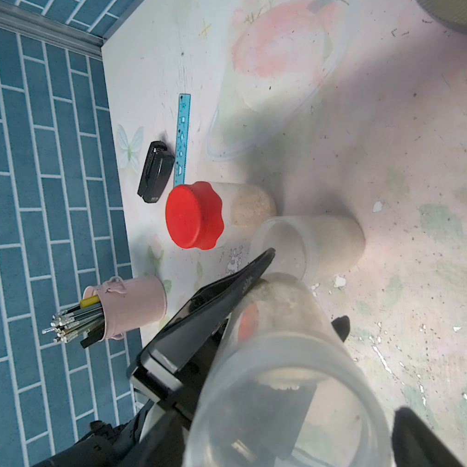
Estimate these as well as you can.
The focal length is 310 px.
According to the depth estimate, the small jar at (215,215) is 13.2 inches from the camera.
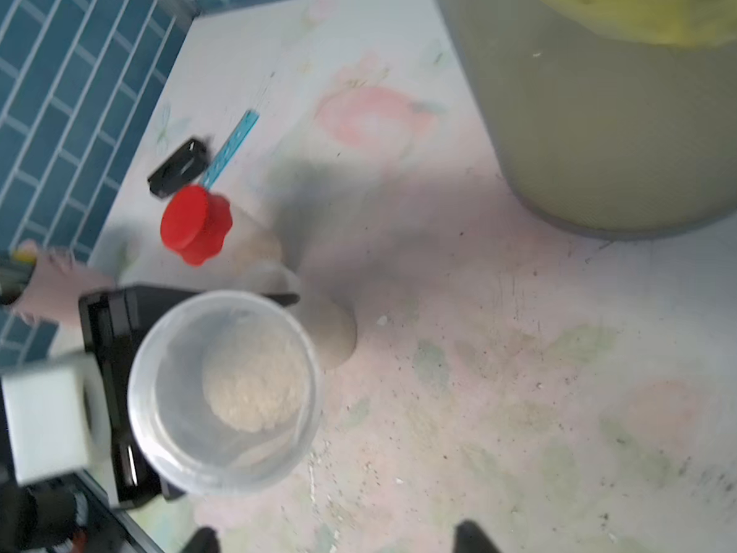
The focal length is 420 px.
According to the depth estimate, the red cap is 15.3 inches from the camera.
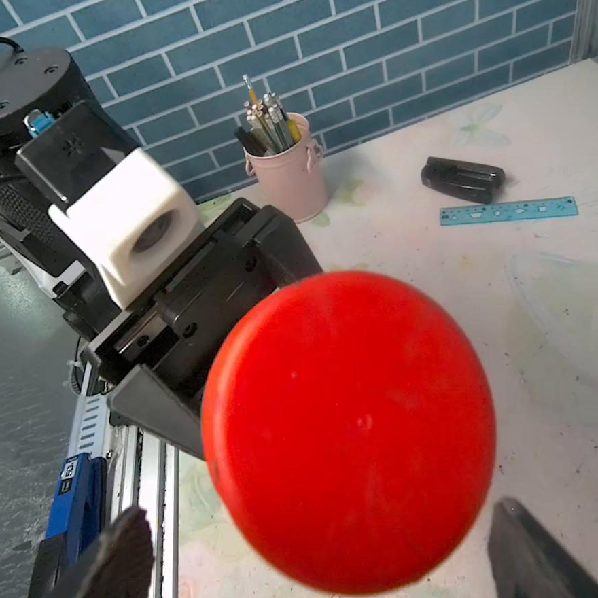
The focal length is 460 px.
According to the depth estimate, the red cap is 3.8 inches from the camera.
